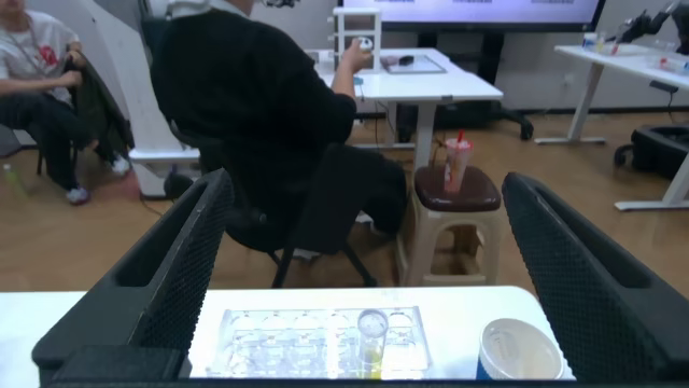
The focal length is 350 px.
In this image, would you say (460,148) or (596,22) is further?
(596,22)

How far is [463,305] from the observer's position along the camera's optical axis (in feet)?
1.674

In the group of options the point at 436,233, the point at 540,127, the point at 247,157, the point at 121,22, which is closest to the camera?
the point at 247,157

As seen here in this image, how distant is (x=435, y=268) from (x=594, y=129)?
231.8cm

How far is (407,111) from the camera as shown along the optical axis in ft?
9.242

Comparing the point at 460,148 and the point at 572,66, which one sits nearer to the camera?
the point at 460,148

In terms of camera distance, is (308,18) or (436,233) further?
(308,18)

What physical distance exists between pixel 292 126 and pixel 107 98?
2.022 m

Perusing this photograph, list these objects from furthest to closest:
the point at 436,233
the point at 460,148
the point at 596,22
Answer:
the point at 596,22
the point at 436,233
the point at 460,148

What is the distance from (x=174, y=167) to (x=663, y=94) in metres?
4.178

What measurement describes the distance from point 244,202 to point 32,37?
1.921m

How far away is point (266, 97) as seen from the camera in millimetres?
834

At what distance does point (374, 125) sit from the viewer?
3.116 m

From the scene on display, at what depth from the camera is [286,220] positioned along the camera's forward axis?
1011mm

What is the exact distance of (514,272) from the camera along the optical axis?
1557 millimetres

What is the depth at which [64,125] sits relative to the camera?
6.101 ft

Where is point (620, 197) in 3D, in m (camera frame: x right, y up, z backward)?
(1.647, 0.001, -2.043)

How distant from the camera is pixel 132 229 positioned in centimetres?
187.0

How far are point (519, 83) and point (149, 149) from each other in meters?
2.974

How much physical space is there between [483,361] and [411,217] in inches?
43.37

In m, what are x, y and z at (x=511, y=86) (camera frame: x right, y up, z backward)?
(1.508, 0.985, -3.081)

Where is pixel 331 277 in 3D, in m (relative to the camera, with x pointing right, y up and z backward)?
(-0.048, -0.353, -1.554)

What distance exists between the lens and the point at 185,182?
200.5 cm
